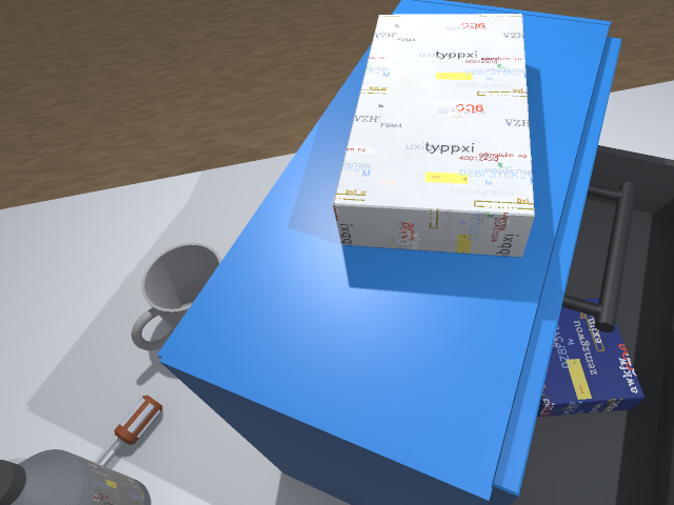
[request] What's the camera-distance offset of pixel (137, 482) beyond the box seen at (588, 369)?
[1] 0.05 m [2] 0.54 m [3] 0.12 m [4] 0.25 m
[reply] 3
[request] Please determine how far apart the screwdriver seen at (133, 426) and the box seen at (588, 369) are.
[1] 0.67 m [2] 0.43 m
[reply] 2
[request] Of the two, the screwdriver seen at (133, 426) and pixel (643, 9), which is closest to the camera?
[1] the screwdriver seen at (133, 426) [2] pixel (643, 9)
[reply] 1
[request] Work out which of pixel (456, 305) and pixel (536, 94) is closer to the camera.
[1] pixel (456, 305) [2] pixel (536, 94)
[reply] 1
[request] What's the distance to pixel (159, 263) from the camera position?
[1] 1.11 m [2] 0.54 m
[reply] 2
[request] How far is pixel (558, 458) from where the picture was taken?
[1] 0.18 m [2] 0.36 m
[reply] 2
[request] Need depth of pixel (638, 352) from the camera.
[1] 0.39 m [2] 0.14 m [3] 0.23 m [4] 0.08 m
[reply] 1
